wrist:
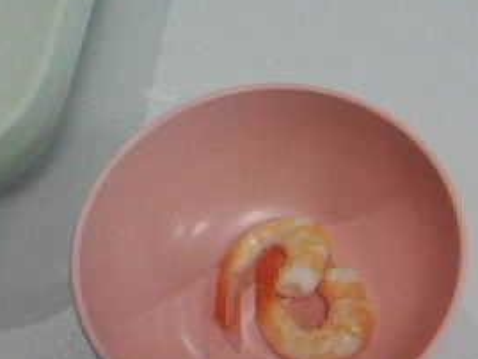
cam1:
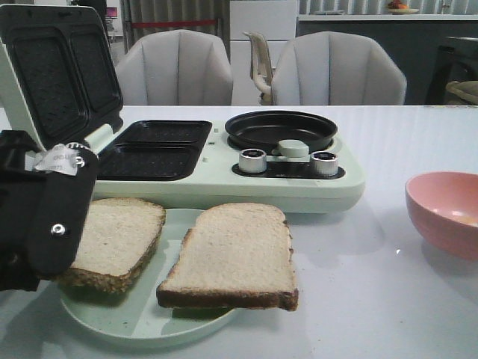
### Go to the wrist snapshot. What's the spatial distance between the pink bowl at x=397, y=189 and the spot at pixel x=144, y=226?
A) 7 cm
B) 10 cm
B

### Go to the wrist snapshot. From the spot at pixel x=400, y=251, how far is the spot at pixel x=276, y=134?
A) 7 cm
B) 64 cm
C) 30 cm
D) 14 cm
A

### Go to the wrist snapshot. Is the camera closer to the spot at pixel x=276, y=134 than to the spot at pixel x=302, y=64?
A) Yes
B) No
A

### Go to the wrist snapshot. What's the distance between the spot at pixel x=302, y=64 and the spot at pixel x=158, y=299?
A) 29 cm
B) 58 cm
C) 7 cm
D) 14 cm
D

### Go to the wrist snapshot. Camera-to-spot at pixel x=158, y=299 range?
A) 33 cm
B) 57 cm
A

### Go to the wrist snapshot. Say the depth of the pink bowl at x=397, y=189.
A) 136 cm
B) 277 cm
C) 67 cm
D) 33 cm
D

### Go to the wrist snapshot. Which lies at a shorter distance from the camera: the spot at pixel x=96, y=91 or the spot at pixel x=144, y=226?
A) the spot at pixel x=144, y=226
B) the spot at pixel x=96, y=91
A

